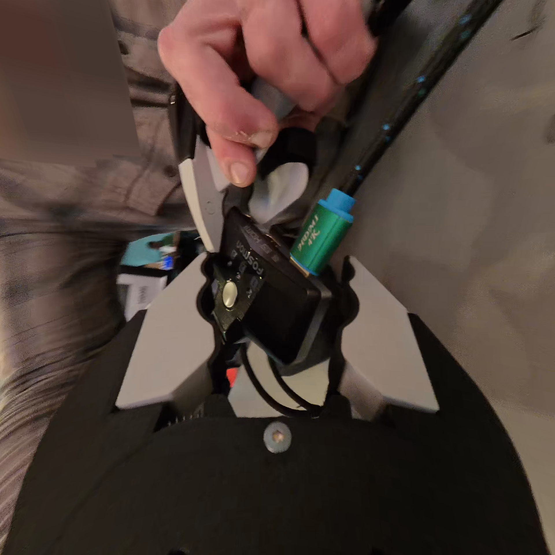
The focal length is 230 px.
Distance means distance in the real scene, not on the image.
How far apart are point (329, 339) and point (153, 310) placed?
0.205 meters

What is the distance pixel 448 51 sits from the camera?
6.6 cm

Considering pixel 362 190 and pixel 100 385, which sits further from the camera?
pixel 362 190

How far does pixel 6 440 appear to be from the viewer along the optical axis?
0.160m

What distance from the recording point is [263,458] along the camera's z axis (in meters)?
0.047

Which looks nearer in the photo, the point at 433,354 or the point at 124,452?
the point at 124,452

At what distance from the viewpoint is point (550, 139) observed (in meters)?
0.132

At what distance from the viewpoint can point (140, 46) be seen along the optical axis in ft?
0.717

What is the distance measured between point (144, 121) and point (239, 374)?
1.579 feet

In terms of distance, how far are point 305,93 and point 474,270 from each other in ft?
0.498

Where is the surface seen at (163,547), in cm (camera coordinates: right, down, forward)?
(-1.8, 4.2, 3.7)

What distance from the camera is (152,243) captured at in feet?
12.546

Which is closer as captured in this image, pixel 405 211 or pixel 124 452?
pixel 124 452

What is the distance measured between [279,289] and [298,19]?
108 mm

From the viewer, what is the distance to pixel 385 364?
0.070 metres

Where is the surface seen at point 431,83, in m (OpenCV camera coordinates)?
(0.047, -0.059, 0.071)

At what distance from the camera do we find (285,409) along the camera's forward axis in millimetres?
239

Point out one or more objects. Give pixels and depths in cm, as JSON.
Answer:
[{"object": "black switch", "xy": [270, 303], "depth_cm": 10.4}]
